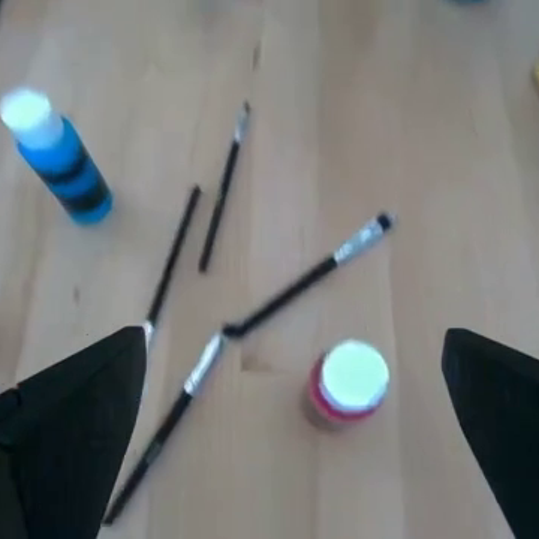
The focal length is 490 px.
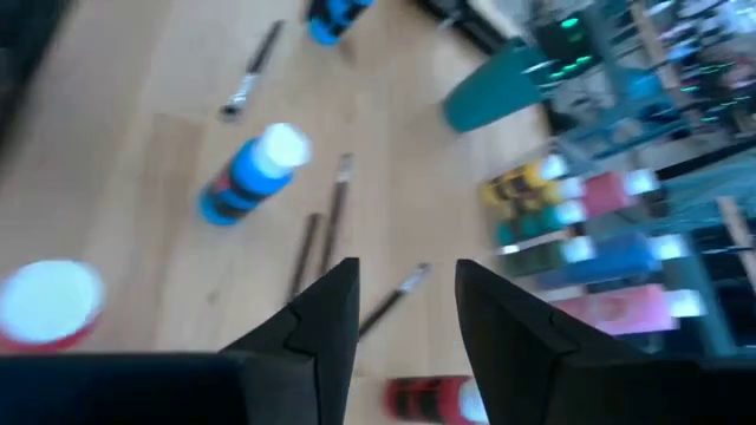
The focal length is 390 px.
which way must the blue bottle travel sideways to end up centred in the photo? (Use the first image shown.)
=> right
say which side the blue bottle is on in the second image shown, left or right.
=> left
